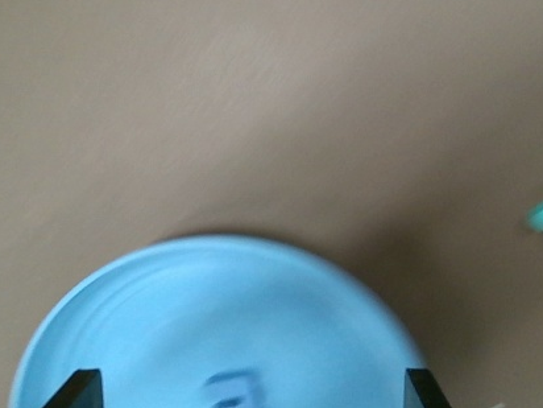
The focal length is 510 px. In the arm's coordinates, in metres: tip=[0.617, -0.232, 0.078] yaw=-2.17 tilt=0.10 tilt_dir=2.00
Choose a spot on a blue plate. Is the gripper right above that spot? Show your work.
Blue plate: pixel (252, 365)
Spot straight below the gripper: (273, 292)
Offset right in the image ≈ -0.011 m
Offset up in the image ≈ -0.038 m
Image right, in the arm's axes = (cos(yaw), sin(yaw)) = (cos(-2.17), sin(-2.17)) = (-0.564, -0.826)
Image up, in the arm's axes = (-sin(yaw), cos(yaw)) = (0.826, -0.564)
Move = offset right * image right + offset up * image up = -0.011 * (-0.564, -0.826) + (-0.038) * (0.826, -0.564) = (-0.025, 0.031) m
New position = tip + move = (0.617, -0.232) + (-0.025, 0.031) = (0.592, -0.201) m
Length of the move = sqrt((-0.025)^2 + 0.031^2) = 0.040 m
Lined up (within 0.02 m)? 0.040 >= 0.02, so no
